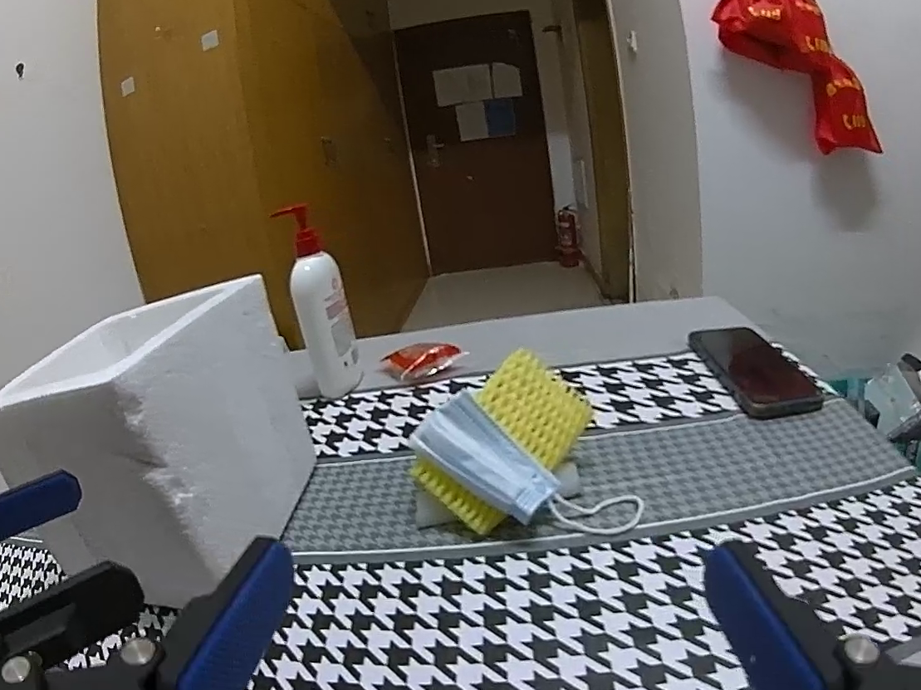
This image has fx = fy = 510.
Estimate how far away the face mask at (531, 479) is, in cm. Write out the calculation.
Actual span ≈ 13.4 cm
Opposite edges: (429, 414), (617, 535)
Span in the image = √((617 - 429)² + (535 - 414)²) = 224 px
Distance = focal length × actual span / span in the image = 510 × 13.4 / 224 = 30.5 cm
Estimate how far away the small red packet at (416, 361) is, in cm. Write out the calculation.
Actual span ≈ 8.0 cm
Opposite edges: (387, 372), (458, 347)
Span in the image = √((458 - 387)² + (372 - 347)²) = 75 px
Distance = focal length × actual span / span in the image = 510 × 8.0 / 75 = 54.4 cm
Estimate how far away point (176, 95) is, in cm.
117.2
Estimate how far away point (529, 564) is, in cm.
28.1
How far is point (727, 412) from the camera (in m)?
0.387
